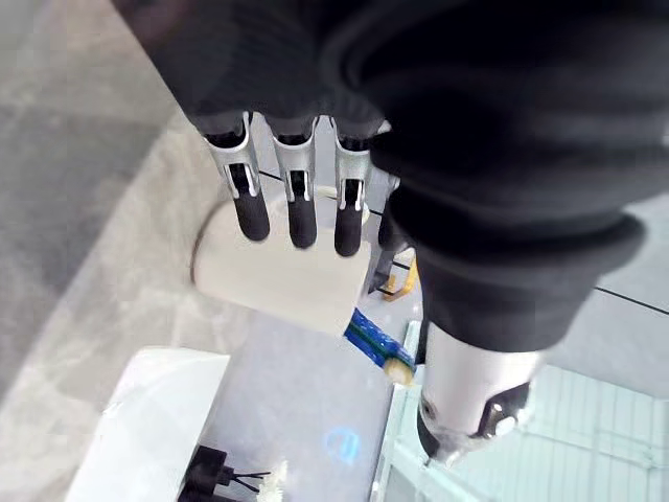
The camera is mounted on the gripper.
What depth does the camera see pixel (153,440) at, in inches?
15.4 inches.
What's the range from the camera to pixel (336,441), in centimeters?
54.3 centimeters.
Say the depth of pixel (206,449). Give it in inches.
17.3 inches.
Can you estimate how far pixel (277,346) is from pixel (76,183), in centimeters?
49.3 centimeters.
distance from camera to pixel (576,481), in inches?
23.6 inches.
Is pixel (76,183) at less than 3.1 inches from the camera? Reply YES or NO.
NO.
